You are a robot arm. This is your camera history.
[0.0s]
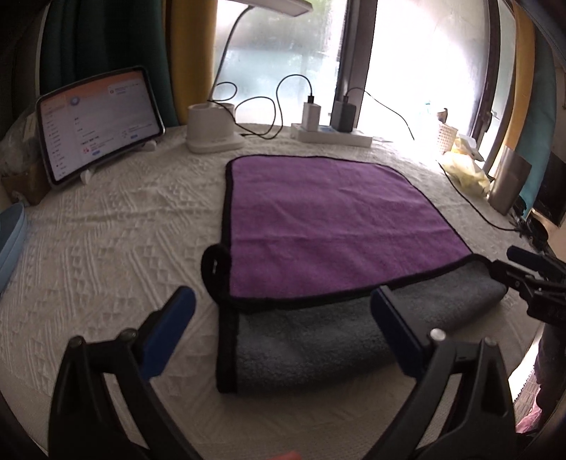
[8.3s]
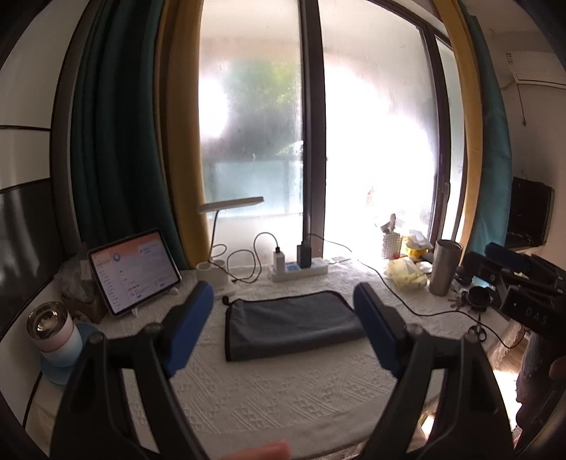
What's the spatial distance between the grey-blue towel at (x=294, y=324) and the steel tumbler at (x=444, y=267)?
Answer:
17.0 inches
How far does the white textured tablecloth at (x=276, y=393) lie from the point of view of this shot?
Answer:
11.3 inches
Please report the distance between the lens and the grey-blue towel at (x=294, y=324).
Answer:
17.7 inches
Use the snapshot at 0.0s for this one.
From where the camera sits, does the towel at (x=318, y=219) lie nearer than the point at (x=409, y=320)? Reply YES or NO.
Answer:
NO
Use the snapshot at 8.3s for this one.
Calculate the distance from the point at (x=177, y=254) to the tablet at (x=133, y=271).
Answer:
6.6 inches
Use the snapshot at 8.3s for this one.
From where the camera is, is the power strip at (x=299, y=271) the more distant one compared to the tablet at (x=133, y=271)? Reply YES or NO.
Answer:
YES
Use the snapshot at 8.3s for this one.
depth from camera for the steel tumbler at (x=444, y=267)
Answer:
18.3 inches
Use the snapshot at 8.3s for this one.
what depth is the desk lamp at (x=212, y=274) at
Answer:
22.7 inches
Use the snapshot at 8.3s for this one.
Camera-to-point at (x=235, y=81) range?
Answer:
25.3 inches
